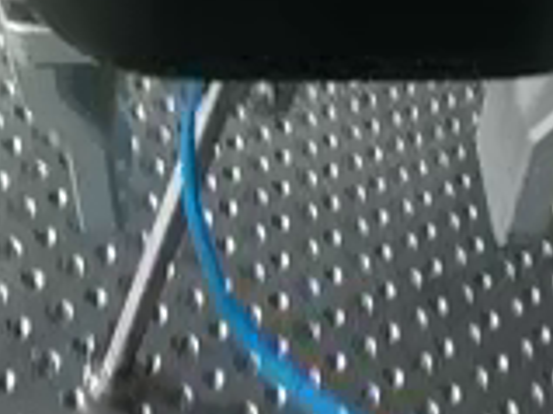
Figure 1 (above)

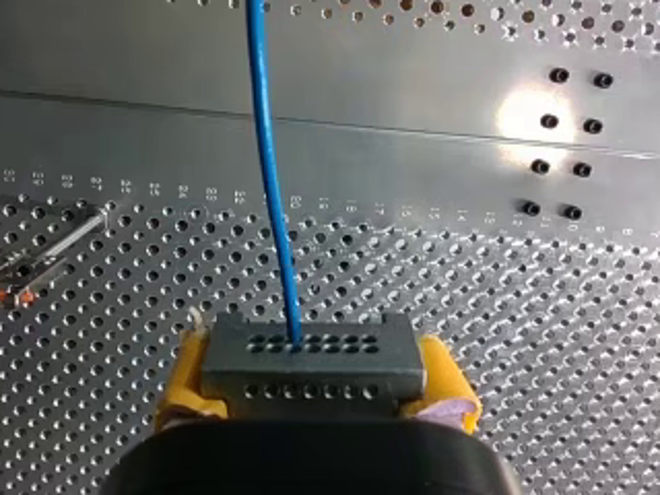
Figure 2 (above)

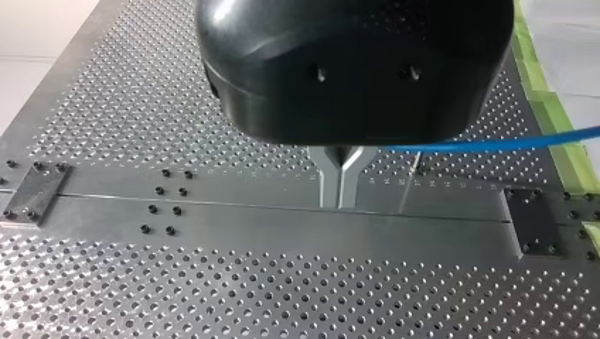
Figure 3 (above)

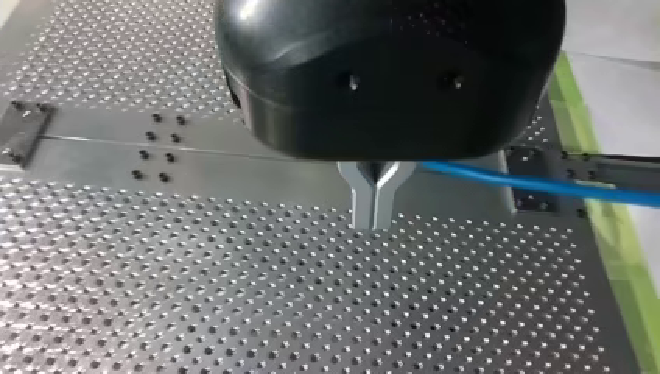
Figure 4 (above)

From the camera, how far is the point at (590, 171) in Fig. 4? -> Roughly 0.613 m from the viewpoint.
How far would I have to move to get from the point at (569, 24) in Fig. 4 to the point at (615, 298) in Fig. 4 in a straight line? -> Somewhere around 0.490 m.
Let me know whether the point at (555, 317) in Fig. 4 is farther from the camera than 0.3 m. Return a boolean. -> True
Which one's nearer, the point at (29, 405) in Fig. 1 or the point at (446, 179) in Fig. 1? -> the point at (29, 405) in Fig. 1
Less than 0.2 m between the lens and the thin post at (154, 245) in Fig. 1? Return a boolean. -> False
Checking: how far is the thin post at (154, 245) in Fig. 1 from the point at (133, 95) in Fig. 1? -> Close to 0.154 m.
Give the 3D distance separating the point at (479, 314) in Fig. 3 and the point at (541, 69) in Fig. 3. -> I'd say 0.488 m.
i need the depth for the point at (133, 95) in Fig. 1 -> It's roughly 0.411 m from the lens.
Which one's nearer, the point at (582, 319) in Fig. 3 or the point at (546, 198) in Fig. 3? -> That's the point at (582, 319) in Fig. 3.
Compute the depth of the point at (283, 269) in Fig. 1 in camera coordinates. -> 0.365 m, roughly.
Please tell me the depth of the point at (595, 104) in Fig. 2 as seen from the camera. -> Around 0.433 m.
